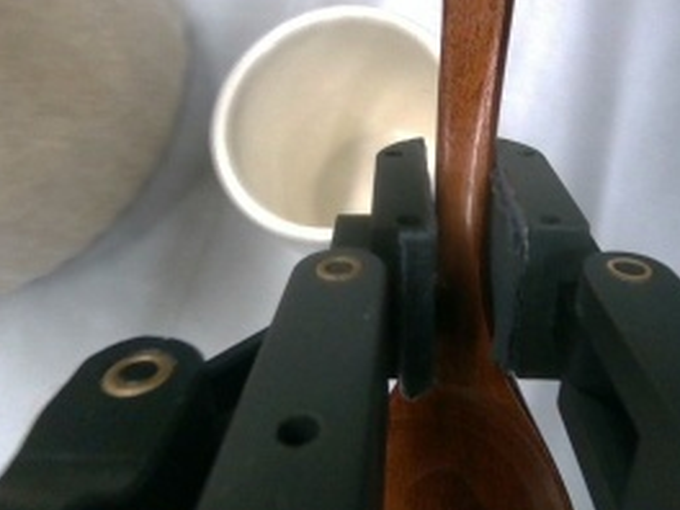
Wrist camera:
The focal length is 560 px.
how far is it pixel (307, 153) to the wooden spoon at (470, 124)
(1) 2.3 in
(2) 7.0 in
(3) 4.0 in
3
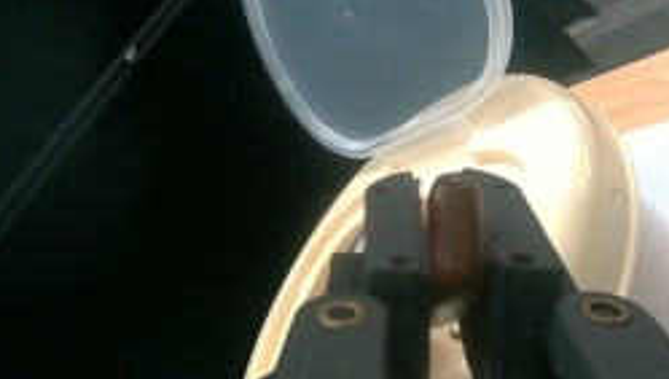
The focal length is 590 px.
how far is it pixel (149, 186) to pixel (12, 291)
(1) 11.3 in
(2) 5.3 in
1
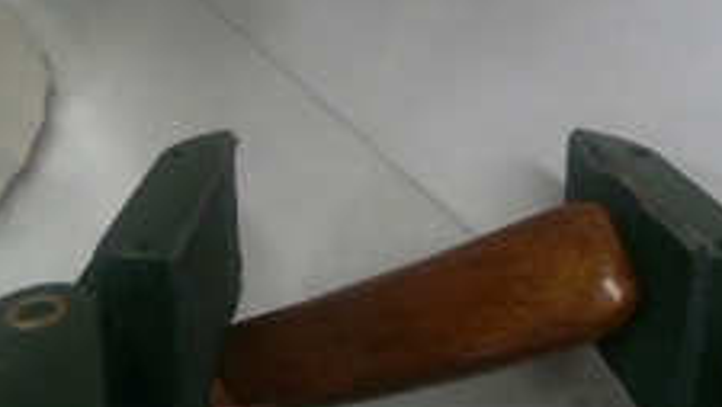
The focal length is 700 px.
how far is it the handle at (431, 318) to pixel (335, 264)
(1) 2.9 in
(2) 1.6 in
2
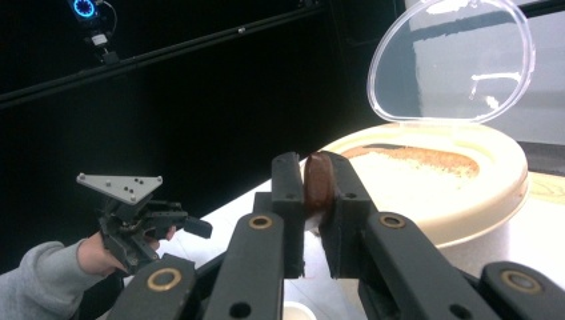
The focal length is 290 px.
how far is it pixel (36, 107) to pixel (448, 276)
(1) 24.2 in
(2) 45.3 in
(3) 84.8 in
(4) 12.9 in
2
